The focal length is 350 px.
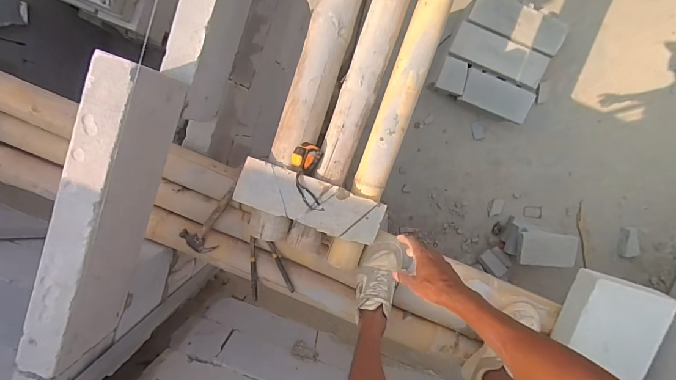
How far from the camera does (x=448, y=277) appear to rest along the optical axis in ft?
1.73

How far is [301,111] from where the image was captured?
802 mm

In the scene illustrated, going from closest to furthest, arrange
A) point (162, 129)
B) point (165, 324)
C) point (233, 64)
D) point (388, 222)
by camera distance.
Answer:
point (162, 129) → point (233, 64) → point (165, 324) → point (388, 222)

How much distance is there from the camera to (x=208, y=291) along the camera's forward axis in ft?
4.88

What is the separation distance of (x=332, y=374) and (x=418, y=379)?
1.295 ft

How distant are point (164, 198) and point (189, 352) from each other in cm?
50.3

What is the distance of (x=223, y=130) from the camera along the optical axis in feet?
3.48

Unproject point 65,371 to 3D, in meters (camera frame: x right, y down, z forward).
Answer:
(-0.537, 0.358, 0.697)

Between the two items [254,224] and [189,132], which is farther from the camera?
[189,132]

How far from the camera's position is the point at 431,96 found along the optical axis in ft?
8.52

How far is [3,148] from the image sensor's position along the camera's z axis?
0.98m

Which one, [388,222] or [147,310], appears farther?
[388,222]

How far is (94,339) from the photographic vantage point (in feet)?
2.54

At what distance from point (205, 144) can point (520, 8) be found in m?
2.23

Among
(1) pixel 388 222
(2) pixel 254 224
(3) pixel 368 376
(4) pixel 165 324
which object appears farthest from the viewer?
(1) pixel 388 222

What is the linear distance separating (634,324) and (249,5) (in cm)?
127.3

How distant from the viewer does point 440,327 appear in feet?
3.30

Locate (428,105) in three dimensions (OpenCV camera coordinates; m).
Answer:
(0.679, -0.633, 2.650)

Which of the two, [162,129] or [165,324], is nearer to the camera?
[162,129]

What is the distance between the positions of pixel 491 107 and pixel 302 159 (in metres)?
2.07

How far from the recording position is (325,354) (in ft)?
4.59

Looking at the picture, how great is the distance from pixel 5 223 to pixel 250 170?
117.8cm

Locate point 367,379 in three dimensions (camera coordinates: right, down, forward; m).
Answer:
(0.055, 0.348, 0.652)
